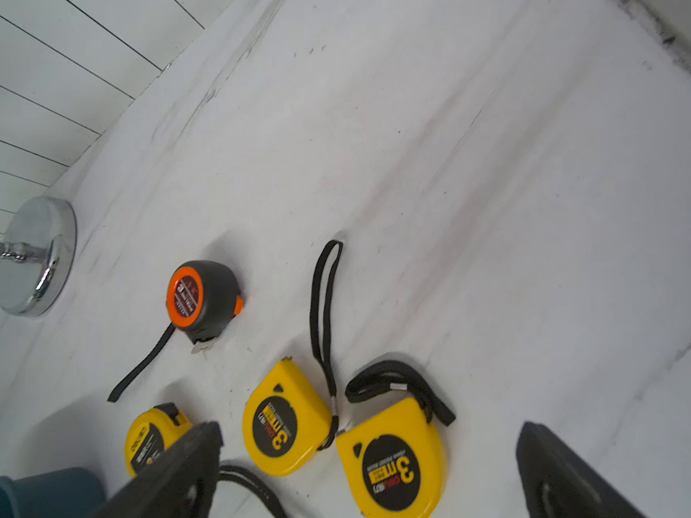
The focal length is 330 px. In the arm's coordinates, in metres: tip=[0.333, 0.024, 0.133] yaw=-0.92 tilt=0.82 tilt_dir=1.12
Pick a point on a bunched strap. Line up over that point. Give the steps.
Bunched strap: at (410, 375)
Where the gripper would land: (454, 391)
Error right in the image: about -0.025 m
Error up in the image: about 0.008 m
Image right, in the arm's axes = (cos(yaw), sin(yaw)) = (cos(-0.92), sin(-0.92)) = (0.606, -0.796)
Image up, in the arm's axes = (-sin(yaw), cos(yaw)) = (0.796, 0.606)
Move = error right * image right + error up * image up = -0.025 * (0.606, -0.796) + 0.008 * (0.796, 0.606) = (-0.009, 0.025) m
New position = tip + move = (0.333, 0.024) + (-0.009, 0.025) = (0.324, 0.049) m
Distance to move = sqrt((-0.009)^2 + 0.025^2) = 0.027 m
Already lined up (within 0.02 m)? 0.027 >= 0.02, so no
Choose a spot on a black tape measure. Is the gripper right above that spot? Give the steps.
Black tape measure: at (198, 294)
Where the gripper would land: (454, 391)
Error right in the image: about -0.183 m
Error up in the image: about 0.059 m
Image right, in the arm's axes = (cos(yaw), sin(yaw)) = (cos(-0.92), sin(-0.92)) = (0.606, -0.796)
Image up, in the arm's axes = (-sin(yaw), cos(yaw)) = (0.796, 0.606)
Move = error right * image right + error up * image up = -0.183 * (0.606, -0.796) + 0.059 * (0.796, 0.606) = (-0.064, 0.181) m
New position = tip + move = (0.333, 0.024) + (-0.064, 0.181) = (0.269, 0.205) m
Distance to move = sqrt((-0.064)^2 + 0.181^2) = 0.192 m
Lined up (within 0.02 m)? 0.192 >= 0.02, so no
